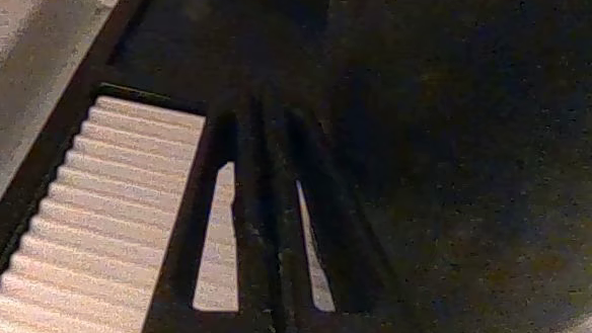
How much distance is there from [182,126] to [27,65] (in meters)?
0.10

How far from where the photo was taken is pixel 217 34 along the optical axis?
0.20 meters

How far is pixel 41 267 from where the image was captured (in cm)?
14.2

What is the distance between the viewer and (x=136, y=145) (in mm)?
165

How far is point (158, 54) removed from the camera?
0.614 feet

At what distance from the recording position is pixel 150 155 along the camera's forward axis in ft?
0.54

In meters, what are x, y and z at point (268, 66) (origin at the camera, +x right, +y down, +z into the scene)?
(-0.009, -0.029, 0.193)

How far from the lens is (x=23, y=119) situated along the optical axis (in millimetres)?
235

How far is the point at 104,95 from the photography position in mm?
176

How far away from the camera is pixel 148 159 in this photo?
16.3cm

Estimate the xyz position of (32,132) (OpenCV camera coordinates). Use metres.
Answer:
(-0.101, -0.013, 0.242)

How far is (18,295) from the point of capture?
0.14 m

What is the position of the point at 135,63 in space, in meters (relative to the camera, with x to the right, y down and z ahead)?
(-0.046, -0.029, 0.183)

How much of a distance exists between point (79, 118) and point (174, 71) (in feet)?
0.10
